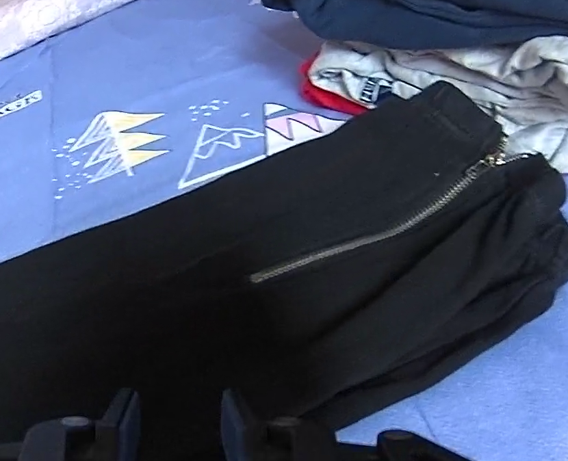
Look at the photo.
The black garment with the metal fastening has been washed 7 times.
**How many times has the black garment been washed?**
The black garment has been washed 7 times.

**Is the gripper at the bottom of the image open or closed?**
The gripper is open.

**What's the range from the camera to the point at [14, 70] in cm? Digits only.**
66.1

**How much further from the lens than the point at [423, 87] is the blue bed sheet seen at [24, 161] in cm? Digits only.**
11.5

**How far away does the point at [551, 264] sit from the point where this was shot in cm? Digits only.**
20.0

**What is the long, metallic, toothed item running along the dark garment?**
A zipper

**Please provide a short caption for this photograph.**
Clothing laid out on printed fabric

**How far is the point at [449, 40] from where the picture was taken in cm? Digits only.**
26.5

